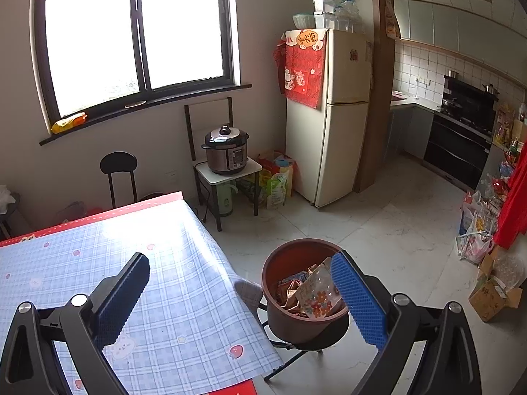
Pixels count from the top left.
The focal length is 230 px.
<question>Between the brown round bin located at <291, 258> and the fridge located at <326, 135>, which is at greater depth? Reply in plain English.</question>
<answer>Between the fridge located at <326, 135> and the brown round bin located at <291, 258>, the one that lies farther from the camera is the fridge.</answer>
